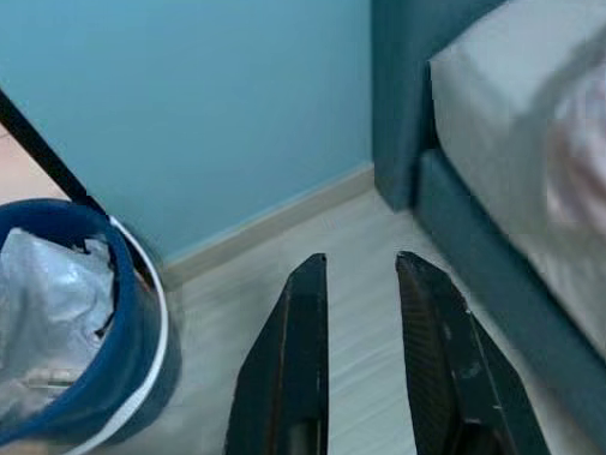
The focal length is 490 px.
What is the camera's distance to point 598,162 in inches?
12.74

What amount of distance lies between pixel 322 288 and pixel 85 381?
1.750 feet

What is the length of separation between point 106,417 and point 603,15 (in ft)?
2.384

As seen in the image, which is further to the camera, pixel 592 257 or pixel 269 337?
pixel 592 257

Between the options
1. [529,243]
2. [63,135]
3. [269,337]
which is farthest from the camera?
[63,135]

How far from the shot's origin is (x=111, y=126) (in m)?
0.573

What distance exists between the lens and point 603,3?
507 millimetres

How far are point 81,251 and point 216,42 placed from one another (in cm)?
35.1

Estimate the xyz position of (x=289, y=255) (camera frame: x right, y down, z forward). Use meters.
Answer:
(-0.023, 0.051, 0.899)

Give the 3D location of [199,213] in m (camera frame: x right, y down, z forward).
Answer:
(-0.160, -0.022, 0.766)

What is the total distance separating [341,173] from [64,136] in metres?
0.447

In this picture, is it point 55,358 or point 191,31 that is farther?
point 55,358

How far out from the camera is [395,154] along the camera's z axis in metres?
0.707

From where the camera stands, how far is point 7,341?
669 mm

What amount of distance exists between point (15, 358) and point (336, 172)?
545 mm

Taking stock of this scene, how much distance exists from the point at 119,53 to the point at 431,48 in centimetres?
35.0

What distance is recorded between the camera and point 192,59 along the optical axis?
1.814 feet

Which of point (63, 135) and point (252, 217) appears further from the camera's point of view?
point (252, 217)

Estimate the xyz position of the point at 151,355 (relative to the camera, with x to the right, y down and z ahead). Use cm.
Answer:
(-20.2, 17.1, 66.4)

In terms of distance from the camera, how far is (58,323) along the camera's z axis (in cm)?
64.6

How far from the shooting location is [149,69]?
0.538 metres

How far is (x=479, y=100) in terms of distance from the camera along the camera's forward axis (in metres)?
0.490

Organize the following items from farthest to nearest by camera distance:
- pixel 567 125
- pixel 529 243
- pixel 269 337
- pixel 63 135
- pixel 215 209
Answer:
pixel 215 209, pixel 63 135, pixel 529 243, pixel 567 125, pixel 269 337
